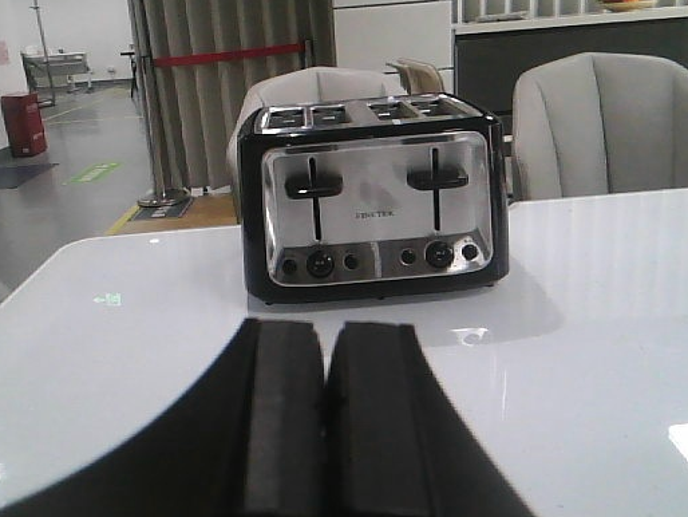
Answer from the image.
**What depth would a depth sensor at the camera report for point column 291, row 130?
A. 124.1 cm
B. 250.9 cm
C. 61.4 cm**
C

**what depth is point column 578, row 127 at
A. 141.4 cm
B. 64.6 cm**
A

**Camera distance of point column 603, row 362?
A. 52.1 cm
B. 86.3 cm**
A

